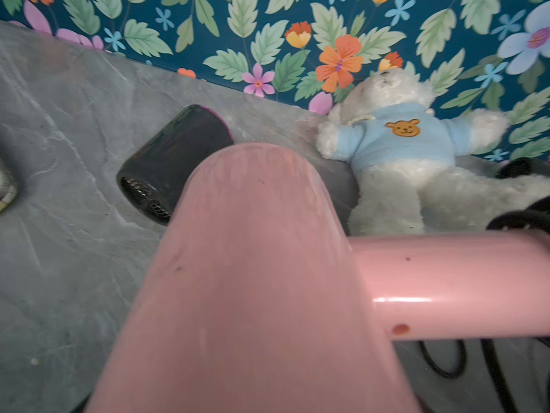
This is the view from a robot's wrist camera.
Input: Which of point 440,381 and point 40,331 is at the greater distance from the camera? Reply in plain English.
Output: Point 440,381 sits farther back.
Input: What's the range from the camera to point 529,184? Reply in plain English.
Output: 0.242 m from the camera.
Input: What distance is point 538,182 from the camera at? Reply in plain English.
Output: Point 538,182 sits about 0.241 m away.
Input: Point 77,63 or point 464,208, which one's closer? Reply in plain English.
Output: That would be point 464,208.
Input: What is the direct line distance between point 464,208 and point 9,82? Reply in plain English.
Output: roughly 0.575 m
